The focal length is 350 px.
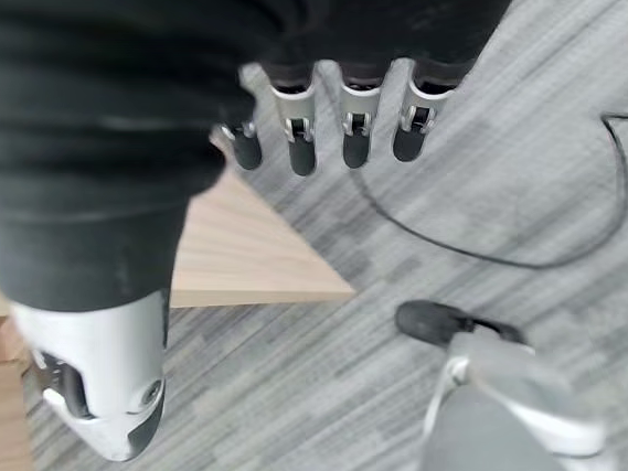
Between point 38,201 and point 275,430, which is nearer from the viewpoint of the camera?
point 38,201

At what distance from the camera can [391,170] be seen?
2.027ft

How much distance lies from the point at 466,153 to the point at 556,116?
126mm

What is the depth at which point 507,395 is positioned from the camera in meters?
0.265

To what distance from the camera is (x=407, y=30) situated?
0.259ft

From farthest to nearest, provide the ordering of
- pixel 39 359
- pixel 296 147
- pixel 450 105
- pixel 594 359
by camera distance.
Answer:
pixel 450 105 → pixel 594 359 → pixel 296 147 → pixel 39 359

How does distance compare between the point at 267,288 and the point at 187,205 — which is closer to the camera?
the point at 187,205

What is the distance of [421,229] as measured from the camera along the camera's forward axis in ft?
1.928

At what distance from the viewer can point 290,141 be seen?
0.169 m

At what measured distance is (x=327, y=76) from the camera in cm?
68.6

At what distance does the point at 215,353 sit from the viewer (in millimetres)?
698

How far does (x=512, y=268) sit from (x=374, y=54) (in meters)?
0.536

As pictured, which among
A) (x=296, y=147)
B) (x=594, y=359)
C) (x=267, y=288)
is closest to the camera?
(x=296, y=147)

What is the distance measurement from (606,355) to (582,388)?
5.5cm

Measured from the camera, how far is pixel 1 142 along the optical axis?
0.148 ft

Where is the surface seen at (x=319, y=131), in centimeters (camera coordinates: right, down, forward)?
(1.0, -20.1, 67.8)

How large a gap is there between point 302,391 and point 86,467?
632 mm

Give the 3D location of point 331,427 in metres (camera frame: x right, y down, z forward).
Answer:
(0.030, 0.332, 0.597)

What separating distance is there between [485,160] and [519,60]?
0.163 meters

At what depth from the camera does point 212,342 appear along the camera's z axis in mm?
706

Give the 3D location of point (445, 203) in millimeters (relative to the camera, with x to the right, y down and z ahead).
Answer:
(212, -51, 580)

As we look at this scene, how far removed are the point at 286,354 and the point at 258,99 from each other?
52.8 centimetres
